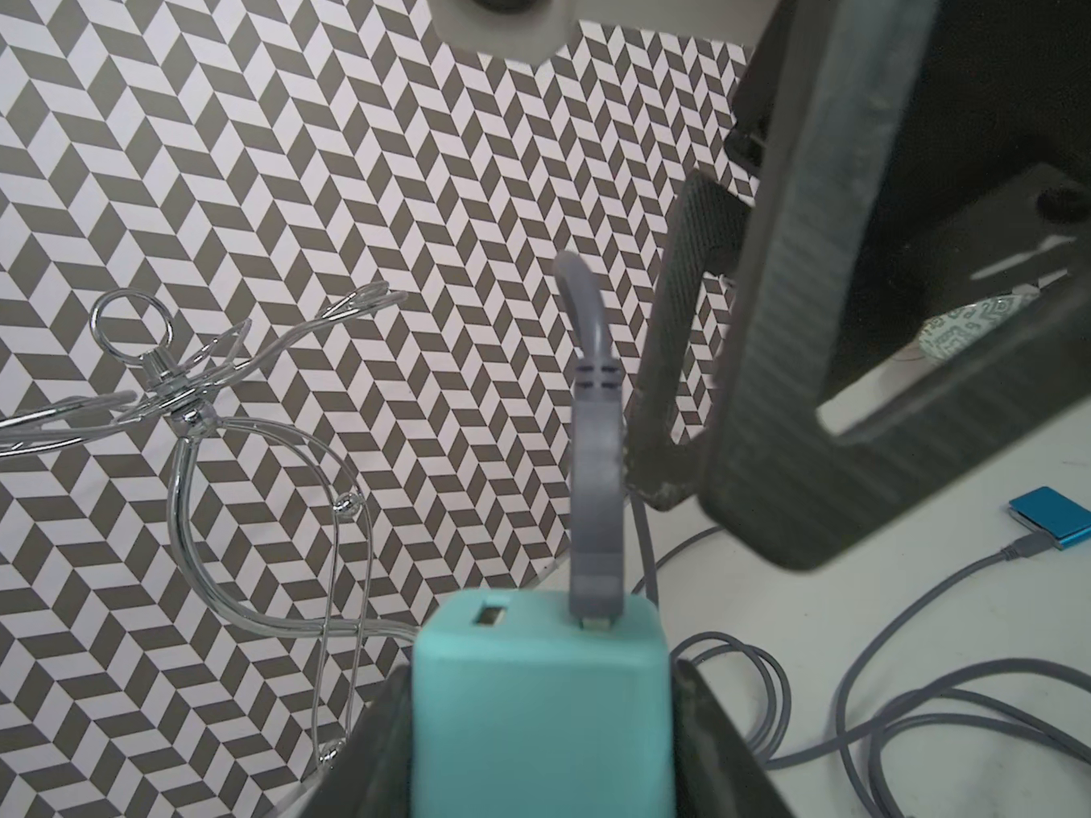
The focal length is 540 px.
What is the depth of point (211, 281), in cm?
41.5
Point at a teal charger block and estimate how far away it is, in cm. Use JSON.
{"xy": [540, 699], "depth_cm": 7.4}
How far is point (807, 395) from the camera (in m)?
0.06
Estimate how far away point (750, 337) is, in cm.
6.2
